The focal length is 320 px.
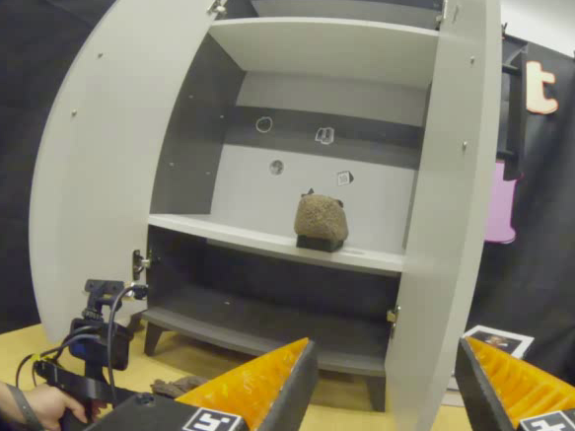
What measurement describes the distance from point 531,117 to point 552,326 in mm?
878

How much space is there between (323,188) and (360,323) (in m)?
0.36

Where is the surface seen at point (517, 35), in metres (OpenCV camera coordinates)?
(0.881, -0.901, 0.866)

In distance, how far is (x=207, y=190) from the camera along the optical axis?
784 millimetres

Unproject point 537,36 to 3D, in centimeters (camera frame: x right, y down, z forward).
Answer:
(98.2, -91.7, 83.8)

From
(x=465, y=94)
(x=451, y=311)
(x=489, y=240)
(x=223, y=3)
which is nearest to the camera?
(x=451, y=311)

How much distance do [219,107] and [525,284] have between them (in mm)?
1109

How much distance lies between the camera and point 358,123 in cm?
72.0

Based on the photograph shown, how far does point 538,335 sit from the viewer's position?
0.78 metres

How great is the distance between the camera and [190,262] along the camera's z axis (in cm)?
72.5

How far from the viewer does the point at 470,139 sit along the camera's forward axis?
0.663 ft

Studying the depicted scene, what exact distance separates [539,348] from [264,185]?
112.7 centimetres

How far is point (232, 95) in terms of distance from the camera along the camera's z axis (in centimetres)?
76.5

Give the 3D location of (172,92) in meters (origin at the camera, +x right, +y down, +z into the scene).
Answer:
(-0.233, -0.250, 0.528)

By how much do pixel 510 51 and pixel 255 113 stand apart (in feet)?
3.38

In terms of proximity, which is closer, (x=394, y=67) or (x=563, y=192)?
(x=394, y=67)

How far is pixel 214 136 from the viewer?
2.461 ft

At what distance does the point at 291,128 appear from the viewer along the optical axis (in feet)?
2.52

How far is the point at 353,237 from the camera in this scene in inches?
28.48

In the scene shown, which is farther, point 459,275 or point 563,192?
point 563,192

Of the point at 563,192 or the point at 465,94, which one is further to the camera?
the point at 563,192

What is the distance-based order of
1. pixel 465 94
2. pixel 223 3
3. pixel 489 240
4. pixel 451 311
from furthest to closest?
pixel 489 240 > pixel 223 3 > pixel 465 94 > pixel 451 311

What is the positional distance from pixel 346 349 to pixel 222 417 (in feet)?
1.61
